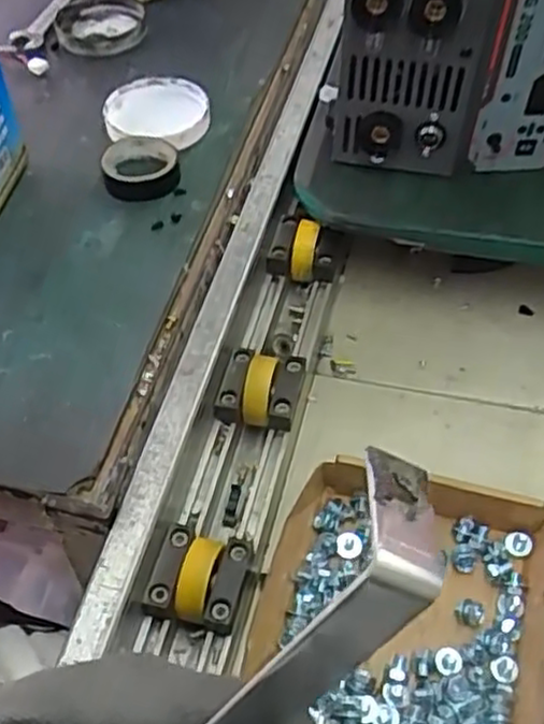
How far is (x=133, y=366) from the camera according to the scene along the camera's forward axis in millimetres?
496

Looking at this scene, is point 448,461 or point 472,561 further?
point 448,461

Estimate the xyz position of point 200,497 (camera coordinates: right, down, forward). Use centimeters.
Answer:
(-4.6, 8.8, 48.3)

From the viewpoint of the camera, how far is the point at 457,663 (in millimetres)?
433

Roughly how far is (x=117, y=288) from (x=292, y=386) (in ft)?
0.46

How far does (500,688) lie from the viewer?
16.69 inches

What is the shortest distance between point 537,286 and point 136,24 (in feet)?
1.45

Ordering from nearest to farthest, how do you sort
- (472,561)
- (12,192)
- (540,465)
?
(472,561), (540,465), (12,192)

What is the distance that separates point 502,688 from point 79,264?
38.9 centimetres

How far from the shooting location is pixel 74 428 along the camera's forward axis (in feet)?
1.51

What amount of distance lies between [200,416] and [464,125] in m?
0.28

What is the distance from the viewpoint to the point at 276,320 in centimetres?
58.6

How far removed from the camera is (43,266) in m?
0.54

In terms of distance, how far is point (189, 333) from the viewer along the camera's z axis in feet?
1.67

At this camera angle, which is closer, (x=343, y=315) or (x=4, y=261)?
(x=4, y=261)

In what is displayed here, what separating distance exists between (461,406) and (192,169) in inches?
11.02

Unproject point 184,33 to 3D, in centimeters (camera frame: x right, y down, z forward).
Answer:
(-8.4, -31.0, 75.1)

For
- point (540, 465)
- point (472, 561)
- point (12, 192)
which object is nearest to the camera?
point (472, 561)

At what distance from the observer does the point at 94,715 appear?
18.9 centimetres

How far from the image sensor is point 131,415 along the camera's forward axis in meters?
0.47

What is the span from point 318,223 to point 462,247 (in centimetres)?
10.8

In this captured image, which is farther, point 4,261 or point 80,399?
point 4,261

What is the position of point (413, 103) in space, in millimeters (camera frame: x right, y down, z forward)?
(101, -185, 575)
